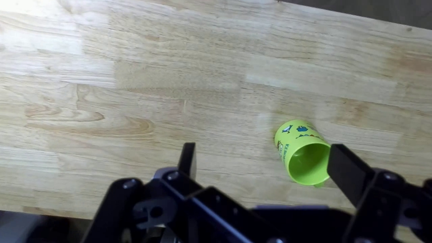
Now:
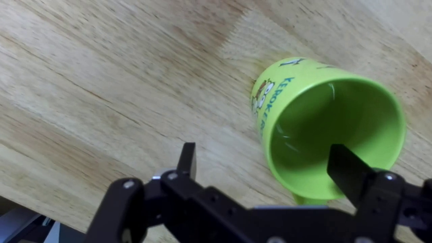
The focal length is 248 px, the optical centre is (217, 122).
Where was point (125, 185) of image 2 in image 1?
on the gripper
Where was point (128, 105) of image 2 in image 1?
[222, 168]
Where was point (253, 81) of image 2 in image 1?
[273, 137]
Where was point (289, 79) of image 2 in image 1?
[287, 145]
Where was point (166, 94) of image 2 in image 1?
[237, 157]
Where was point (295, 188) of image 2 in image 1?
[306, 183]
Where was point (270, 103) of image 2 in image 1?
[284, 156]
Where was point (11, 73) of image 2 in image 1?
hidden
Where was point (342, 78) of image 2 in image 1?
[304, 145]
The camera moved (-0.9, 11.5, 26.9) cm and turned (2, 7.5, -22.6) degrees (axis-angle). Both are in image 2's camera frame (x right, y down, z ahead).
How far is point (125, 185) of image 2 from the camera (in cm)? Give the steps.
Same point in image 1: it moves with the camera, so can't triangulate
Estimated depth ≈ 10.5 cm
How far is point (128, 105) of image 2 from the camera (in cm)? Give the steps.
Same point in image 1: (222, 168)
Lens distortion: small
Corrected for the turn = (222, 168) rotated by (-2, -7.5, 22.6) degrees = (170, 169)
Parallax in y = 169 - 105 = 64 px
Pixels from centre = 169 - 122 = 47 px
Depth = (focal length · move down - pixels from centre · move ahead) / parallax = (248 · 11.5 - 47 · 26.9) / 64 = (2852 - 1264.3) / 64 = 1587.7 / 64 = 24.8 cm
